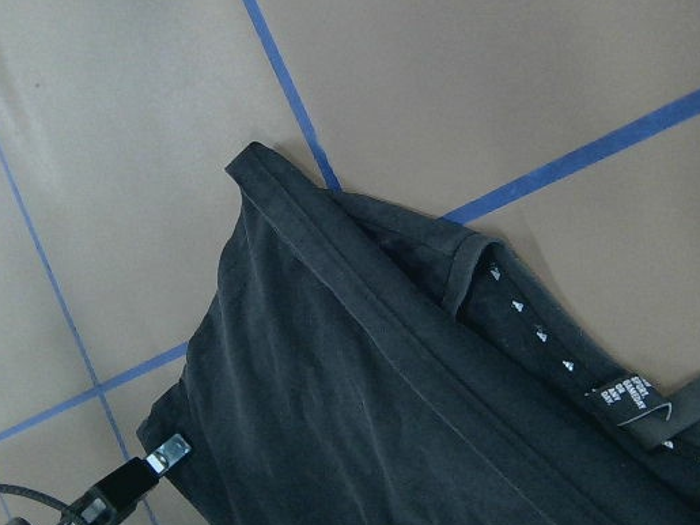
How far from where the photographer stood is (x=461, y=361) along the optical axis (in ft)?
1.14

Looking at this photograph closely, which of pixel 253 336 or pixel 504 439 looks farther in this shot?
pixel 253 336

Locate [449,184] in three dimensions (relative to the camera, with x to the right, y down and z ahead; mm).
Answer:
(56, -44, 352)

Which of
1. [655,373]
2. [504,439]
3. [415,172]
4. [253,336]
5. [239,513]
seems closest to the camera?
[655,373]

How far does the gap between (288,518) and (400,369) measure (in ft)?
0.67

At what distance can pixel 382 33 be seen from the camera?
1.167ft

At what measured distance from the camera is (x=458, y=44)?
0.33 meters

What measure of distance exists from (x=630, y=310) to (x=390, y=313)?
5.24 inches

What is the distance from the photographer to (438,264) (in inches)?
14.43

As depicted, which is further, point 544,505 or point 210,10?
point 210,10

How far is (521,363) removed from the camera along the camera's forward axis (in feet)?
1.11

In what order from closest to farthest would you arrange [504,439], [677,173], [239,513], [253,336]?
[677,173] → [504,439] → [253,336] → [239,513]

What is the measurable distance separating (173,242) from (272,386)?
5.93 inches

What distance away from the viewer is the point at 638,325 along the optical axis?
306 mm

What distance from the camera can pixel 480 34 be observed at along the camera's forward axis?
1.048ft

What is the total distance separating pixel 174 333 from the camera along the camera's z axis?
55.6 cm

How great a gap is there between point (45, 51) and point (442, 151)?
0.42 meters

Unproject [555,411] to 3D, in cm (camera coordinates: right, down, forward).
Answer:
(10.7, 7.7, 32.4)

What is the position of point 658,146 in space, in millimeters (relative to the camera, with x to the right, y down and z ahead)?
(138, -52, 281)

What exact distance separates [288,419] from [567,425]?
217 mm

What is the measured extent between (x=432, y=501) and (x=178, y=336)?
0.27 metres

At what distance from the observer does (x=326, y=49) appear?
0.38 meters

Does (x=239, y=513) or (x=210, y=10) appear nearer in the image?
(x=210, y=10)
